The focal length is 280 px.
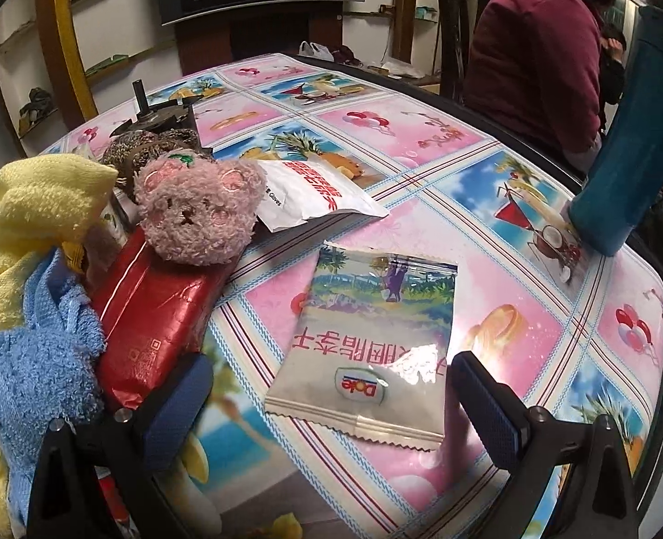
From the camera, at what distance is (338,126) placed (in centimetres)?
24.1

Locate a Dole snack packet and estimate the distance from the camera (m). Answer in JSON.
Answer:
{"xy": [372, 347], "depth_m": 0.113}

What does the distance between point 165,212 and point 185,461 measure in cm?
10.2

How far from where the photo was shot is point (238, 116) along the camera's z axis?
0.267m

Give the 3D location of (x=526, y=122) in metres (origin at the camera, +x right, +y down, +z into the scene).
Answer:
(0.416, -0.316, 0.438)

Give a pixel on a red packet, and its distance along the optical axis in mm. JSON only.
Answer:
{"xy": [151, 324], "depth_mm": 98}

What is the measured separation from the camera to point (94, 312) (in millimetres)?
95

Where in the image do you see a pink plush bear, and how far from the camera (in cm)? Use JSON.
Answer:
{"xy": [197, 209], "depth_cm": 9.9}

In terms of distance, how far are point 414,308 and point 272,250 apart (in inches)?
3.12

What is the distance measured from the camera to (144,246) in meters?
0.120

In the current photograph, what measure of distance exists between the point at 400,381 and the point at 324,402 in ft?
0.103

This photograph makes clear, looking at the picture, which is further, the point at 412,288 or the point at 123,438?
the point at 412,288

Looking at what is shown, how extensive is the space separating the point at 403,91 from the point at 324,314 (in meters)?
0.338

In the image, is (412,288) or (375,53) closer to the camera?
(412,288)

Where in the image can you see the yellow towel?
[27,218]

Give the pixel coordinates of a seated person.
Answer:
(533, 53)

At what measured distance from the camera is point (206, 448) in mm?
90

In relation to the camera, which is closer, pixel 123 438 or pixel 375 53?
pixel 123 438

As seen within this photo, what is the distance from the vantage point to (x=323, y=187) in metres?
0.151

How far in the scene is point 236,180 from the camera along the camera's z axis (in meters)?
0.104

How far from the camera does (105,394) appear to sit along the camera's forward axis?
7.9 centimetres

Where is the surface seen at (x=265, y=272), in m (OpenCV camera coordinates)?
(-0.033, 0.001, 0.142)
